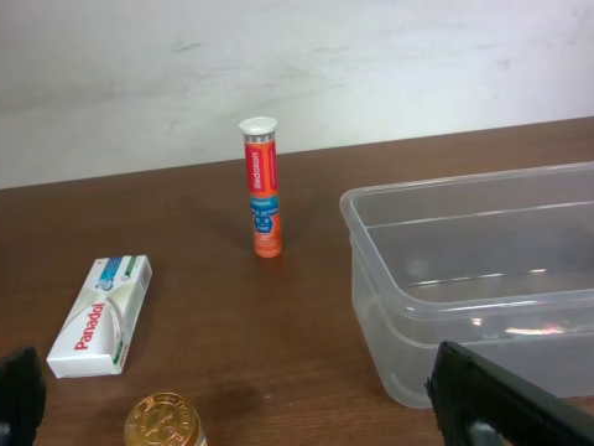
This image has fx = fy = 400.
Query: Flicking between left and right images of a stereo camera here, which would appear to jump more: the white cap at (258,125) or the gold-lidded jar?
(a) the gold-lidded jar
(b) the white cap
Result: a
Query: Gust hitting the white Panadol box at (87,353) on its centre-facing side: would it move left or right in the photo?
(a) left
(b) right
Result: a
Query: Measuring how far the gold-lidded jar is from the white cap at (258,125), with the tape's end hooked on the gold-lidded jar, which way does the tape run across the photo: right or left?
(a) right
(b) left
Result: a
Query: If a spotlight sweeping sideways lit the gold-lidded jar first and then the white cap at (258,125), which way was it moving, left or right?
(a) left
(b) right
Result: b
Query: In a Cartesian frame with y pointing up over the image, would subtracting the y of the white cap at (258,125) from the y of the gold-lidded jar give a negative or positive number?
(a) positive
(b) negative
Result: b
